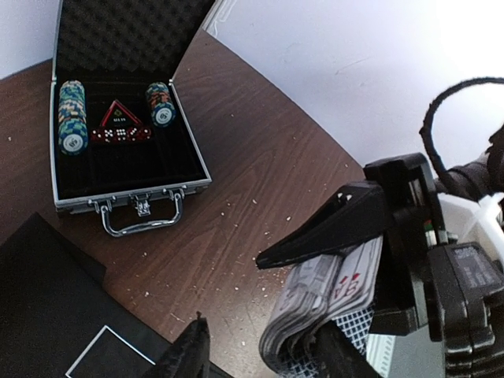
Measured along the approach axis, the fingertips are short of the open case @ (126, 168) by 0.24 m.
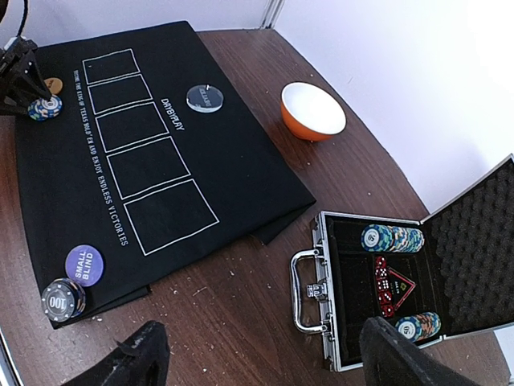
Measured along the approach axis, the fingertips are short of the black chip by 0.08 m.
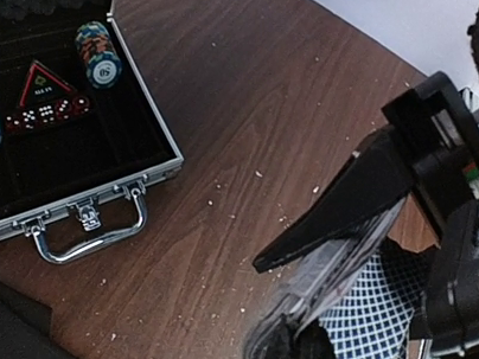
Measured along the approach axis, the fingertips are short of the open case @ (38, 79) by 0.28 m.
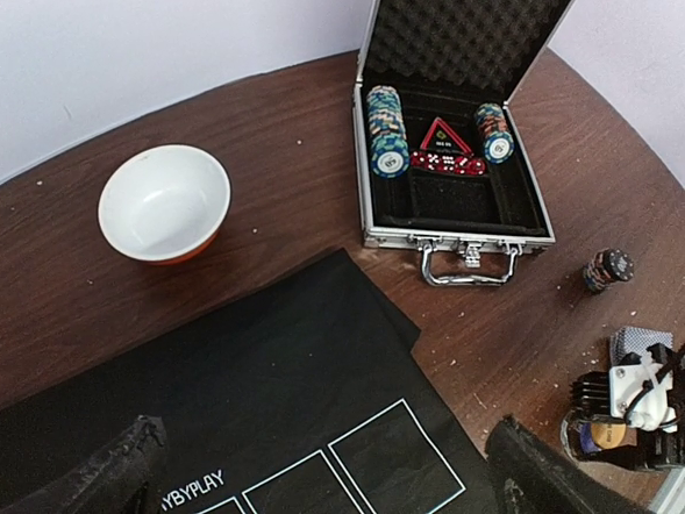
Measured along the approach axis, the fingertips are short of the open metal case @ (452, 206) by 0.32 m.
